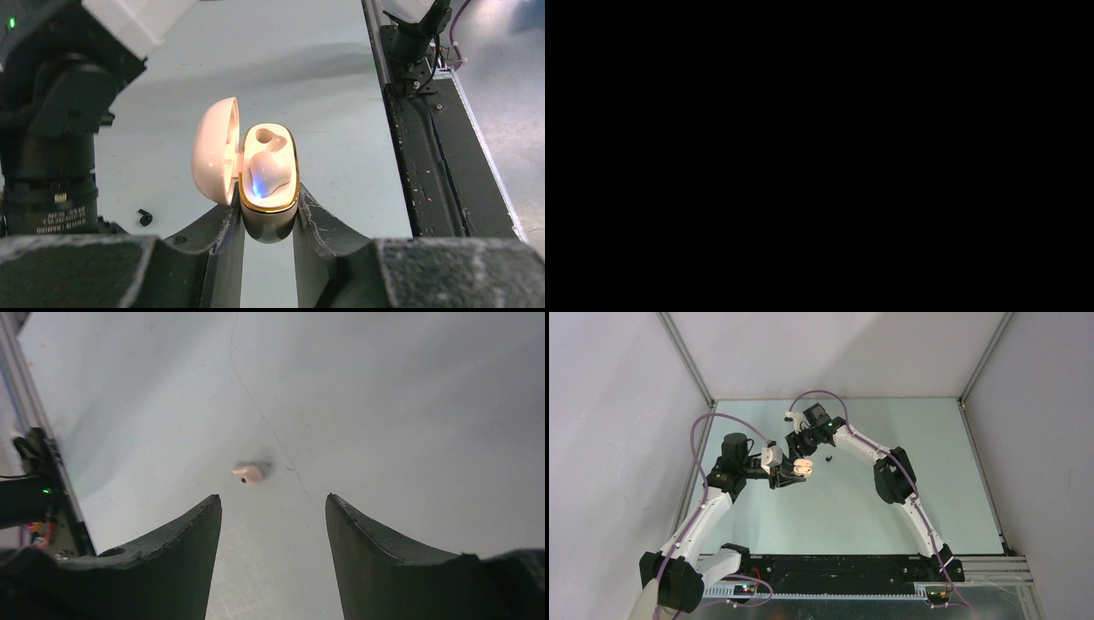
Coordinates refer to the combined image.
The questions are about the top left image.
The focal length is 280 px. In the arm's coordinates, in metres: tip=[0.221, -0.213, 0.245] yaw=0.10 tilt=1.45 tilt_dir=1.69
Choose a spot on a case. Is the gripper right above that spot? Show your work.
Case: at (269, 212)
Going straight down, the gripper lands at: (271, 189)
Offset right in the image ≈ 0.004 m
Offset up in the image ≈ -0.031 m
Image right, in the arm's axes = (cos(yaw), sin(yaw)) = (cos(0.10), sin(0.10)) = (0.995, 0.100)
Image up, in the arm's axes = (-sin(yaw), cos(yaw)) = (-0.100, 0.995)
Move = offset right × image right + offset up × image up = 0.004 × (0.995, 0.100) + (-0.031) × (-0.100, 0.995) = (0.007, -0.030) m
New position = tip + move = (0.221, -0.213) + (0.007, -0.030) = (0.228, -0.243) m
Distance to move = √(0.007² + (-0.030)²) = 0.031 m
Lined up (within 0.02 m)? 0.031 ≥ 0.02, so no
